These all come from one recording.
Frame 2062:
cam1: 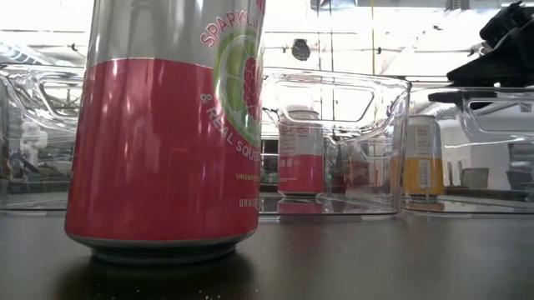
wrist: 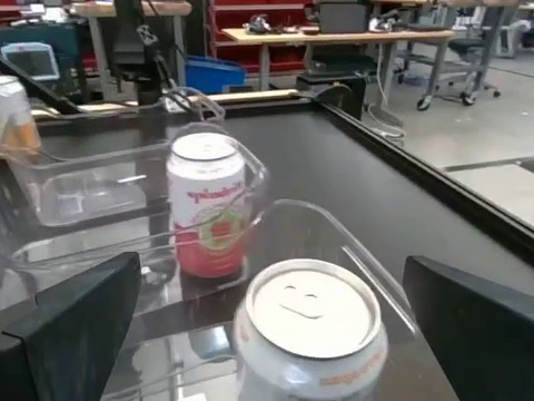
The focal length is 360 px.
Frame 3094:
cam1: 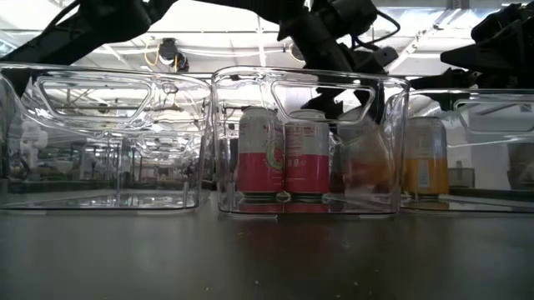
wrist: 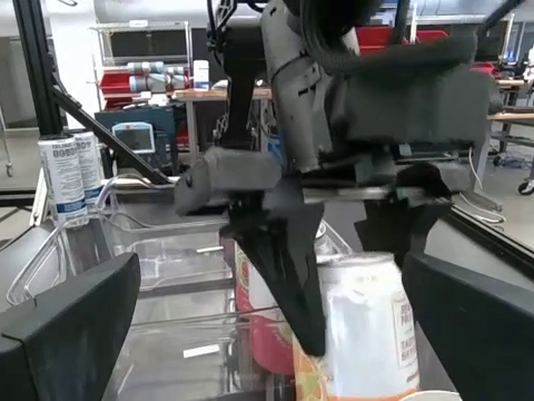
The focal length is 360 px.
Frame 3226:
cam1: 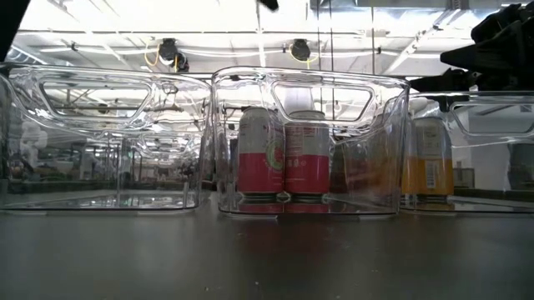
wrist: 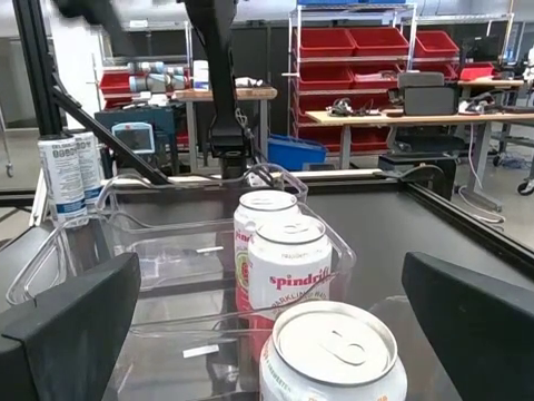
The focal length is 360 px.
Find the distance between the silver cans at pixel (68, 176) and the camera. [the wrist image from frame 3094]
About 54.3 cm.
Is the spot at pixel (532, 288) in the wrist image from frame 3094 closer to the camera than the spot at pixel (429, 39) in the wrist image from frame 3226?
Yes.
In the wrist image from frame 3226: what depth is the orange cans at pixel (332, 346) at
About 16.6 cm.
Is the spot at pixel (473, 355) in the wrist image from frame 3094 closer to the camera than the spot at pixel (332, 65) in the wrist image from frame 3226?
Yes.
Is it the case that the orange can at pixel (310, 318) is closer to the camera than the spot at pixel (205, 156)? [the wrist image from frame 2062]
Yes.
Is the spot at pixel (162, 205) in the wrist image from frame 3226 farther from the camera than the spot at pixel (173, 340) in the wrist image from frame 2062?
Yes.
